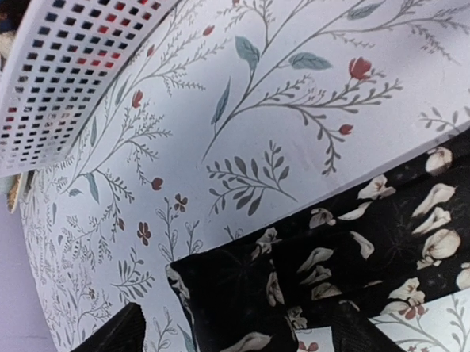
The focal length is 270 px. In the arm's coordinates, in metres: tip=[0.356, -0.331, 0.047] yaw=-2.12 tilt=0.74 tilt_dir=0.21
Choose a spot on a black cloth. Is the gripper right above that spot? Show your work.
Black cloth: at (399, 242)
Where the gripper would land: (238, 319)
Offset right in the image ~ 0.055 m
Offset up in the image ~ 0.028 m
Image right, in the arm's axes = (cos(yaw), sin(yaw)) = (cos(-2.12), sin(-2.12)) = (-0.522, -0.853)
Image up, in the arm's axes = (-sin(yaw), cos(yaw)) = (0.853, -0.522)
Move = offset right * image right + offset up * image up = 0.055 * (-0.522, -0.853) + 0.028 * (0.853, -0.522) = (-0.005, -0.062) m
Target = tip + move = (0.356, -0.331) + (-0.005, -0.062) = (0.351, -0.393) m
Length of the move = sqrt((-0.005)**2 + (-0.062)**2) = 0.062 m
Lined up (within 0.02 m)? 0.062 >= 0.02, so no
